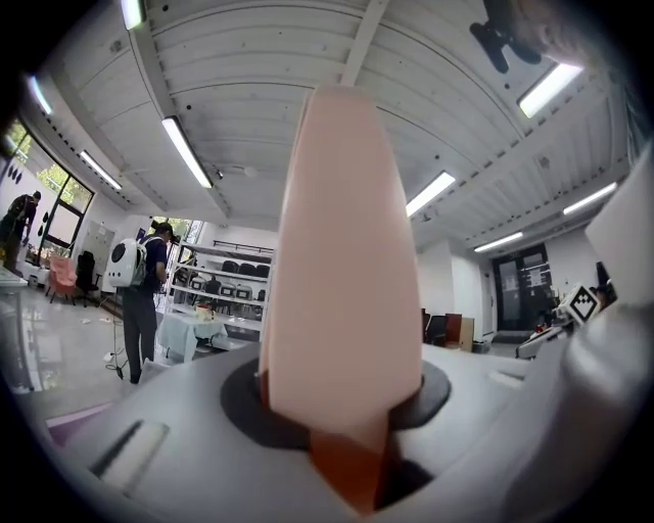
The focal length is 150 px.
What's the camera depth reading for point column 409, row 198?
around 2.30 m
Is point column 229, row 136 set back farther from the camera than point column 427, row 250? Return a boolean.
false
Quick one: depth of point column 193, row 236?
around 6.49 m
